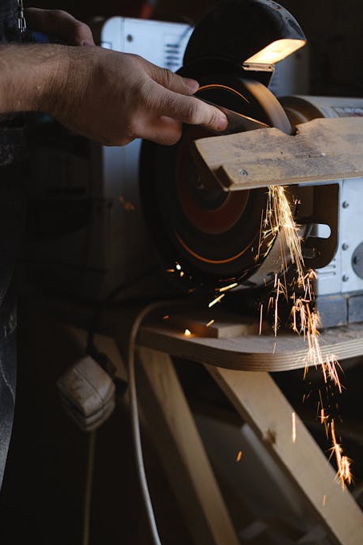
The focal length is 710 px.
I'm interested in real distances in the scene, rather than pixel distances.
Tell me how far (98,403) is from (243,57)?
60cm

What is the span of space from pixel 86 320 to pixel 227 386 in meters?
0.37

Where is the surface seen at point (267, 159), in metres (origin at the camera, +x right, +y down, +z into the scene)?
(0.10, -0.14, 0.84)

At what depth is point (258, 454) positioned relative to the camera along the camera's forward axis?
1.45 meters

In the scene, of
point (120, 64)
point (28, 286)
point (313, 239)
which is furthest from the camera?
point (28, 286)

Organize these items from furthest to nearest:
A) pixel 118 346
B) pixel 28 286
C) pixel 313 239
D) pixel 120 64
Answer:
1. pixel 28 286
2. pixel 118 346
3. pixel 313 239
4. pixel 120 64

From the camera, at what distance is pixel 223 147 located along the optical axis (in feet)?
2.71

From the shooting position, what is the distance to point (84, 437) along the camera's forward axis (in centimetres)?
170

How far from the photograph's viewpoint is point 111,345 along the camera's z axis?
143 centimetres

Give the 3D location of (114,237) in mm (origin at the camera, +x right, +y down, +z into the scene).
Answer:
(-123, -64, 1303)

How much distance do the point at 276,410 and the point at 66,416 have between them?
795 mm

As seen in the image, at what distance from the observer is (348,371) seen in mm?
1568

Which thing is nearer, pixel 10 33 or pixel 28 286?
pixel 10 33

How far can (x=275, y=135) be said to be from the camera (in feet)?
2.90

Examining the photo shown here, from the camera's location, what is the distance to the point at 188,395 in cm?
168

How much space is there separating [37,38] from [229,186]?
477 mm

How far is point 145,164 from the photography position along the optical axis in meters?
1.19

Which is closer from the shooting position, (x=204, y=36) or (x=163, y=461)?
(x=204, y=36)

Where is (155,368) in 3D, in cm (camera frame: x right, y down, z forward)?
(-5, 17, 125)

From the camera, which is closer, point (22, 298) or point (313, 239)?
point (313, 239)

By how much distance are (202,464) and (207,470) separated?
0.02 meters

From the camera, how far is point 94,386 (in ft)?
3.87

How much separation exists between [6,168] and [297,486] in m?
0.63
